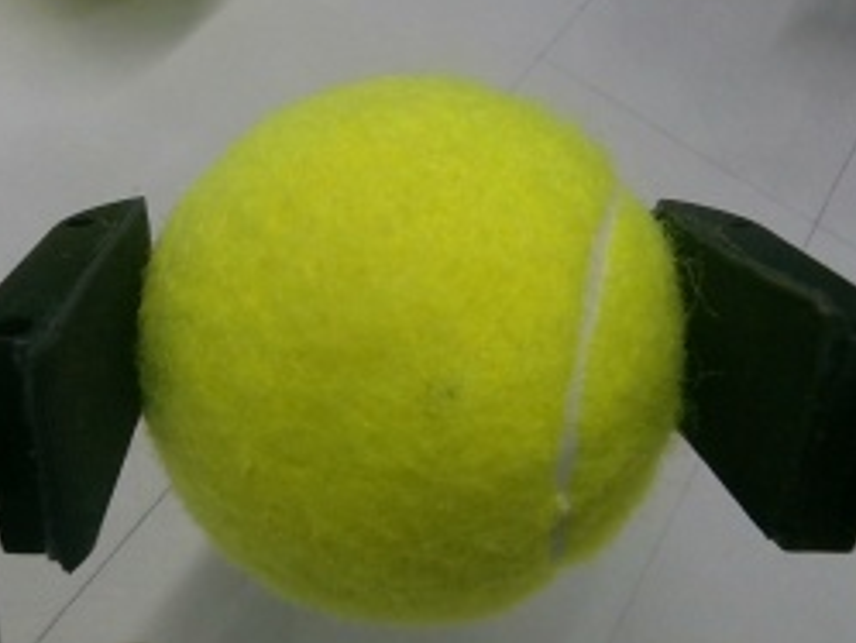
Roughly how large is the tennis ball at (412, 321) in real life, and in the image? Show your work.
Actual span ≈ 5.3 cm
Edge pixels: (412, 77), (412, 620)
Span in pixels = 620 − 77 = 543 px
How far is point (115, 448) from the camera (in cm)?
8.7
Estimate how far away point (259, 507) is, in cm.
6.8
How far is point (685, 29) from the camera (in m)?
0.241
